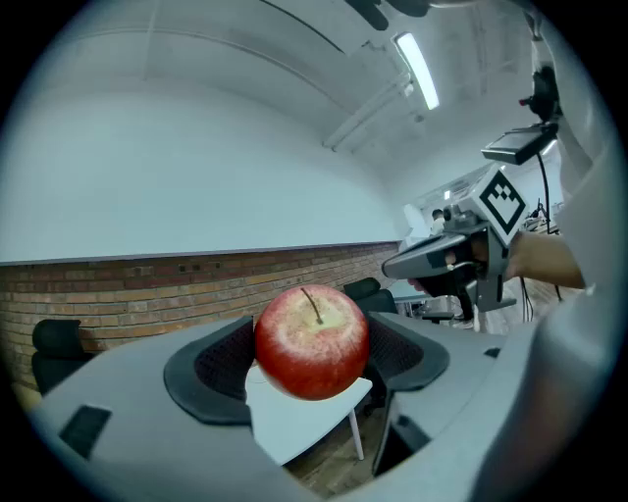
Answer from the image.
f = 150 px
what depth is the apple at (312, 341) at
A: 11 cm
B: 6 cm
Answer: B: 6 cm
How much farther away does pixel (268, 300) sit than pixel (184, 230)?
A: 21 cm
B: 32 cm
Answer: B: 32 cm
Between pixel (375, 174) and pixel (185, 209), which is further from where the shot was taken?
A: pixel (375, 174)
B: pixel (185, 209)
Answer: A: pixel (375, 174)
